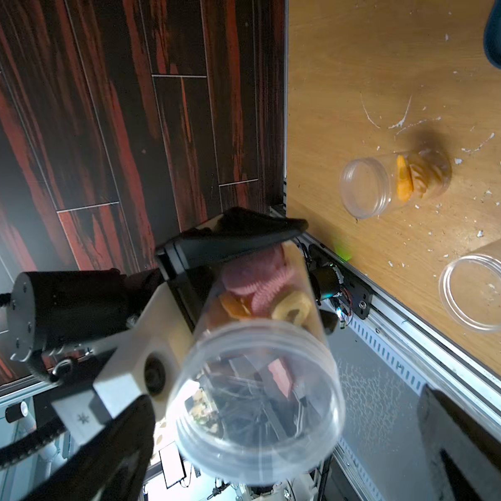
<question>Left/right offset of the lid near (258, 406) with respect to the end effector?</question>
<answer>Left: 0.4 inches</answer>
